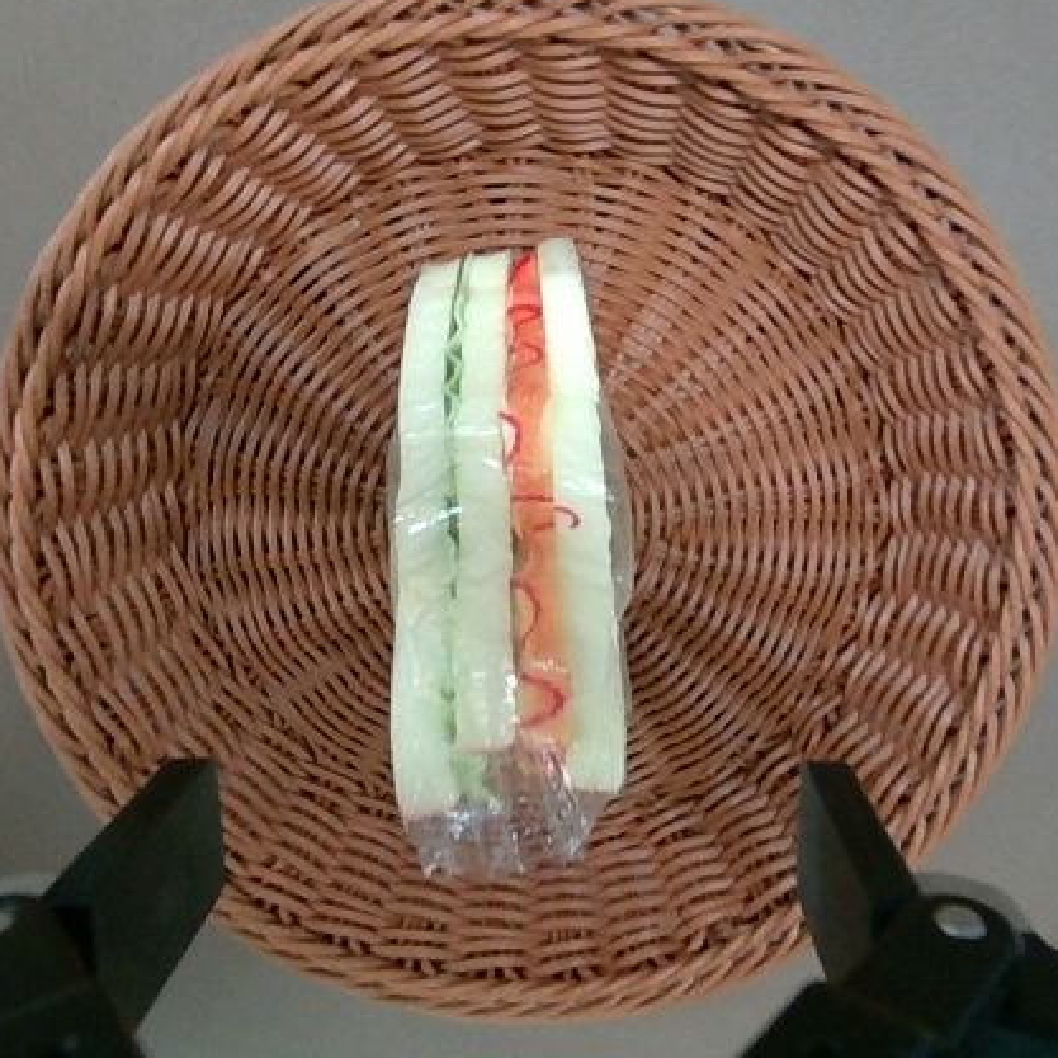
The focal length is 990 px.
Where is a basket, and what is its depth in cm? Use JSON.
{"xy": [838, 422], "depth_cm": 30.2}
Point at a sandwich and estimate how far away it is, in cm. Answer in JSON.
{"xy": [503, 526], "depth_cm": 22.0}
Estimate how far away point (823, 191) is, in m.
0.26
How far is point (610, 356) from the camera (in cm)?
29.3
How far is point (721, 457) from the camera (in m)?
0.30
